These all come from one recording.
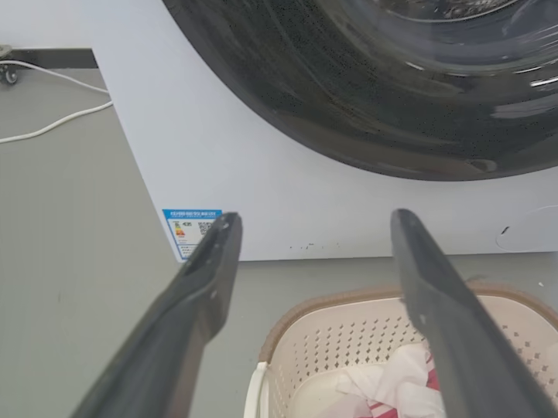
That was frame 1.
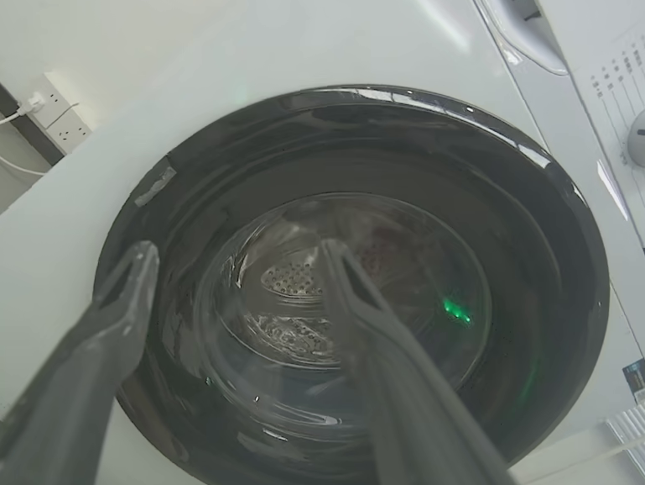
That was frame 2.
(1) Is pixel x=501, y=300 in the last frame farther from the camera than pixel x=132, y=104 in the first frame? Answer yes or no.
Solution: yes
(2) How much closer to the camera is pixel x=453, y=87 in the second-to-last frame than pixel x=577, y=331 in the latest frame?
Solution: 0.113 metres
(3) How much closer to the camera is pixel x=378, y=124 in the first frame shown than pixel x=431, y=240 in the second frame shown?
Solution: 0.105 metres
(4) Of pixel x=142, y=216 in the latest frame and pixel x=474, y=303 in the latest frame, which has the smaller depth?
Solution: pixel x=142, y=216 in the latest frame
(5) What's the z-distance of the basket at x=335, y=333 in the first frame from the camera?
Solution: 0.430 metres
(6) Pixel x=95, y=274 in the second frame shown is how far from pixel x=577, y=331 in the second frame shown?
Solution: 0.485 metres
